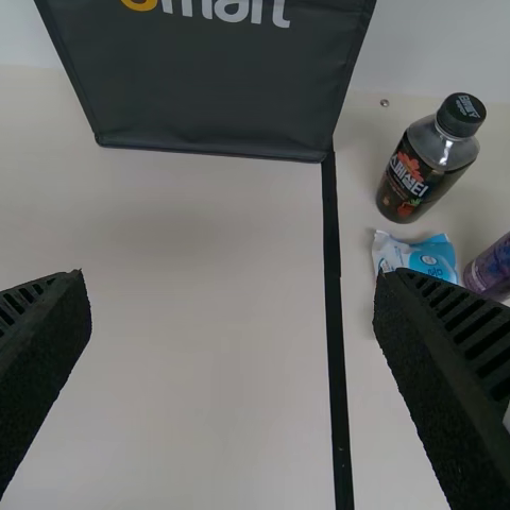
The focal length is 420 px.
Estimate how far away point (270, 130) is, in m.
0.492
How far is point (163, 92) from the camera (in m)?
0.445
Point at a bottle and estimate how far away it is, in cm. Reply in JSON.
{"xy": [437, 149], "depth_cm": 40.1}
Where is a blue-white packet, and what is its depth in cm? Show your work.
Position in the image: (429, 257)
Edge pixels: (372, 254), (454, 259)
Apparent span = √((454 − 372)² + (259 − 254)²) = 82 px
Physical span ≈ 8.6 cm
Depth = focal length × physical span ÷ apparent span = 420 × 8.6 ÷ 82 = 44.0 cm
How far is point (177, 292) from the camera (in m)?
0.448
